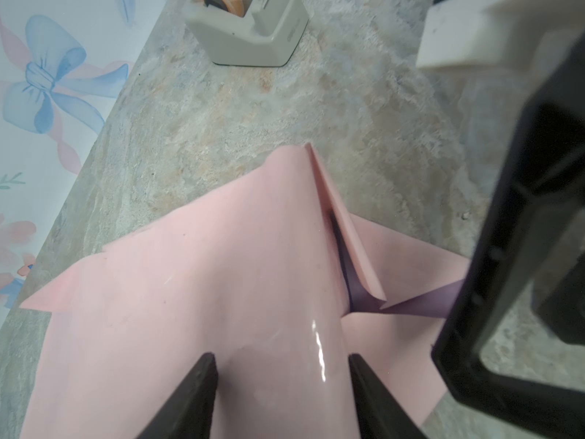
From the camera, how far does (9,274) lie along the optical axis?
0.37 m

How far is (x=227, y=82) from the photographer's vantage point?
0.26 m

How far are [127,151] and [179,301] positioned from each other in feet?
0.94

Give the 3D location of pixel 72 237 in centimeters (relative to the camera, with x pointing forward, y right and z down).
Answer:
(33.0, -30.6, 2.4)

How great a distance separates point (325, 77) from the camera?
19.9cm

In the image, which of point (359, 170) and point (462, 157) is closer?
point (462, 157)

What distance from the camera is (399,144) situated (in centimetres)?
15.5

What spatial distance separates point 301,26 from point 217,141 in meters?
0.12

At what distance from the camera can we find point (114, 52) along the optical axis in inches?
15.03

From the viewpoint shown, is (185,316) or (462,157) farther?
(462,157)

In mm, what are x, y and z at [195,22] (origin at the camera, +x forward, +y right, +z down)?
(232, -93, -174)

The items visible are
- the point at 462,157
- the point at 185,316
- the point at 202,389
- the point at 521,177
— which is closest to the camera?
the point at 521,177

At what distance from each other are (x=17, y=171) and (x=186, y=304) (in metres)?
0.43

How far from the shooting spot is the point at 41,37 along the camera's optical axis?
12.66 inches

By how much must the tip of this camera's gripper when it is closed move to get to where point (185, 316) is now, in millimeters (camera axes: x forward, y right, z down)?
(20, -48, -9)

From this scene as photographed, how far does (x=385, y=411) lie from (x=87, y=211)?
409 millimetres

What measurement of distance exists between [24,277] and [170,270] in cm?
46.0

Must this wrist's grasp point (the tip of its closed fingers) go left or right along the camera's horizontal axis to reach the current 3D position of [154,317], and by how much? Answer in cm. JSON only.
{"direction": "left", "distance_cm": 6.8}

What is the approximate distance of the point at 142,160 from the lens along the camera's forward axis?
0.30 m

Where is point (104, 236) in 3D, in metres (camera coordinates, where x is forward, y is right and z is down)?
(0.295, -0.232, 0.019)

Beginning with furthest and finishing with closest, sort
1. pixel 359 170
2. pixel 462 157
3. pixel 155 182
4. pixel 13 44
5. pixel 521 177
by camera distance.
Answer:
pixel 13 44, pixel 155 182, pixel 359 170, pixel 462 157, pixel 521 177

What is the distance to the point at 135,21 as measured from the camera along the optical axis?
0.39m

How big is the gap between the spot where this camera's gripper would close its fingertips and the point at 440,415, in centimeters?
8.0

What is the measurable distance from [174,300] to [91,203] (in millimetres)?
307

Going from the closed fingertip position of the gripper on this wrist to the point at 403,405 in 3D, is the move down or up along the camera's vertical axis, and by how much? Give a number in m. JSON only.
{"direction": "down", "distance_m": 0.031}

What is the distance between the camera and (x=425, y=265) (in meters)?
0.13
